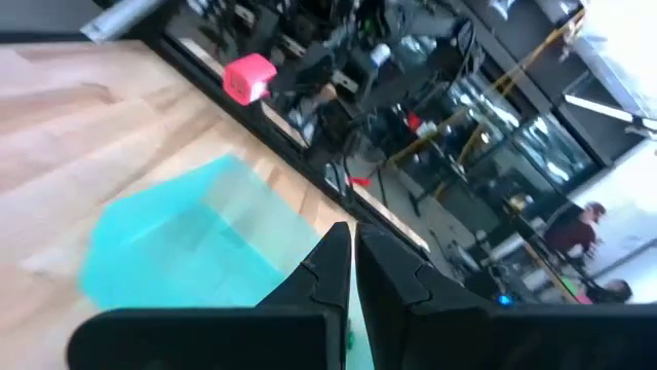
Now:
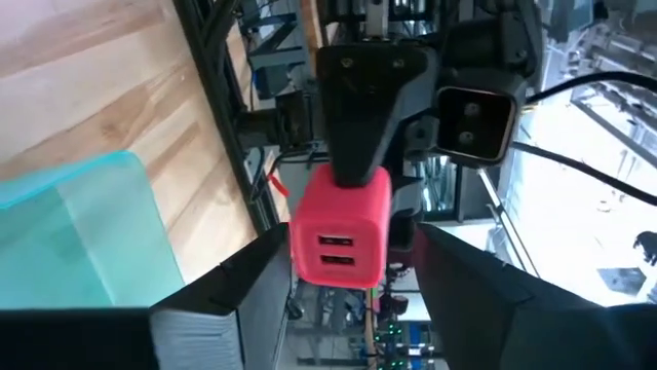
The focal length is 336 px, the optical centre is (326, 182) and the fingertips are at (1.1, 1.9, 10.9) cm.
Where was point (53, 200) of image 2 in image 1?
[214, 215]
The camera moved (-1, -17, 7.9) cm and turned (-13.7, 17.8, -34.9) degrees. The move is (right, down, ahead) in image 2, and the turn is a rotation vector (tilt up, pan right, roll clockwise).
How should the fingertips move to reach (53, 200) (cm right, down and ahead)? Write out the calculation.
In image 1: (214, 215)
Lens distortion: small
Without the rotation = (214, 215) rotated by (13.7, -17.8, 34.9) degrees = (109, 16)
Parallax in y = 16 - 200 = -184 px
Pixels from centre = 16 - 182 = -166 px
Depth = (focal length * move down - pixels from centre * move ahead) / parallax = (336 * (-17) - (-166) * 7.9) / (-184) = (-5712 - (-1311.4)) / (-184) = -4400.6 / (-184) = 23.9 cm
Right of the camera ~ -19.7 cm
Down from the camera ~ 1.3 cm
From the fingertips = (right, down, depth) - fingertips = (-19.7, 1.3, 23.9) - (1.1, 1.9, 10.9) = (-20.8, -0.6, 13.0) cm
Between the fingers? no
